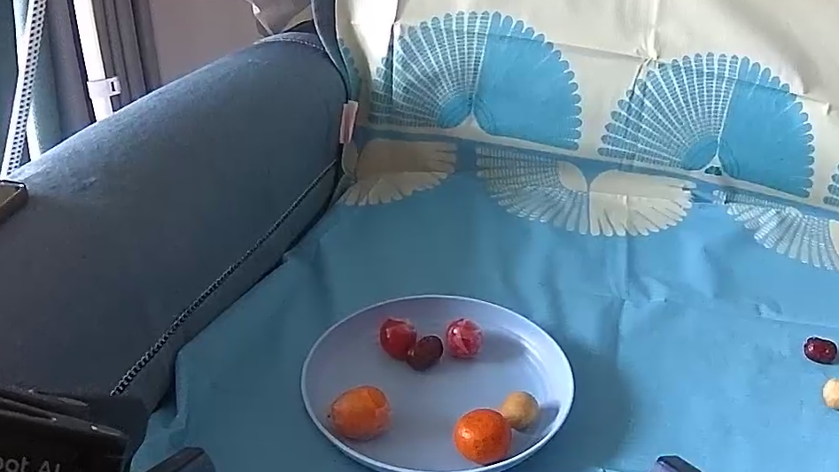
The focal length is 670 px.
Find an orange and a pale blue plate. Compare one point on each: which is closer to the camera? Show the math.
Orange: pixel (480, 434), depth ≈ 43.2 cm
Pale blue plate: pixel (519, 358), depth ≈ 52.7 cm
Comparison: 43.2 < 52.7
Closer to the camera: orange
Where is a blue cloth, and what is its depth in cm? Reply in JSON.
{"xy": [682, 326], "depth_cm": 57.4}
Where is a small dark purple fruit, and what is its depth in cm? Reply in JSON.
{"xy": [819, 350], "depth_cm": 51.7}
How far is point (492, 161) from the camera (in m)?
0.81
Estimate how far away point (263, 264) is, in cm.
64.3
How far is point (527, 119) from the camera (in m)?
0.79
